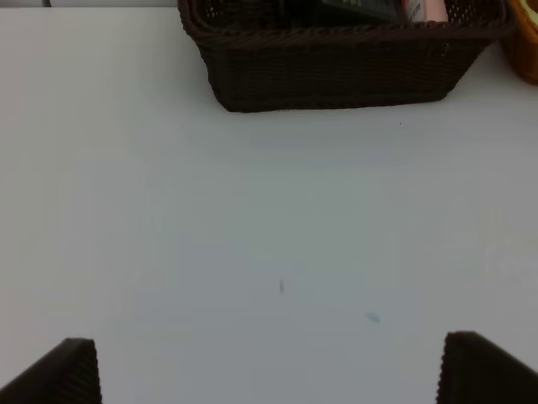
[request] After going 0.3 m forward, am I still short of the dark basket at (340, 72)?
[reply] Yes
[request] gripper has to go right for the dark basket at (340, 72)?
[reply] Yes
